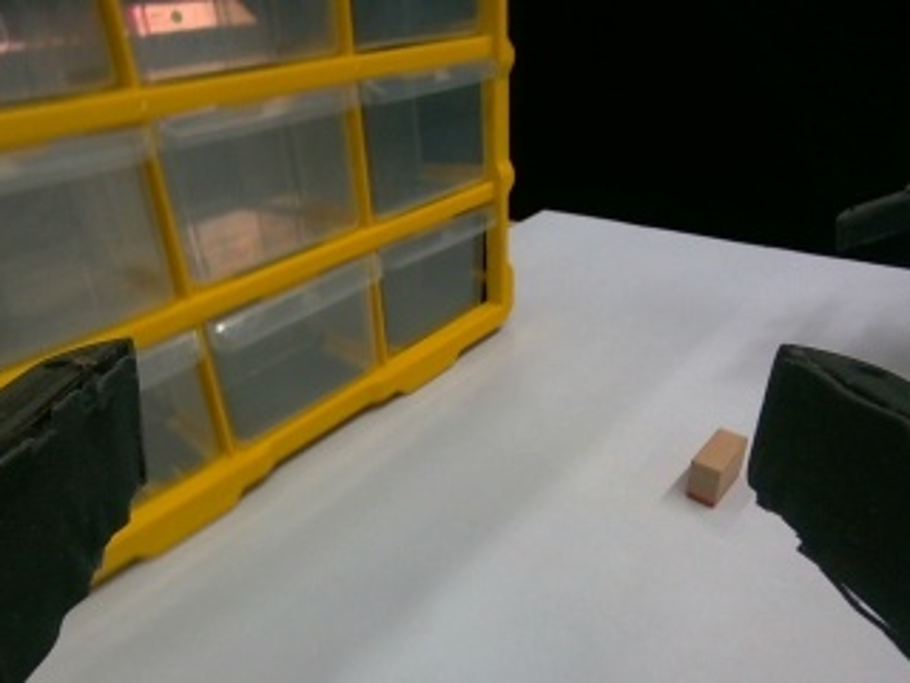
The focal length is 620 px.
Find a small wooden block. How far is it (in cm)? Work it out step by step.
Position in the image: (718, 462)
Edges: (700, 498), (733, 432)
Apparent size = sqrt((733 - 700)**2 + (498 - 432)**2) = 74 px
Physical size ~ 3.9 cm
Depth = focal length * physical size / apparent size = 620 * 3.9 / 74 = 32.7 cm
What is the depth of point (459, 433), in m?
0.384
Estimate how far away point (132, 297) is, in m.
0.283
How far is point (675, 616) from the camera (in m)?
0.262
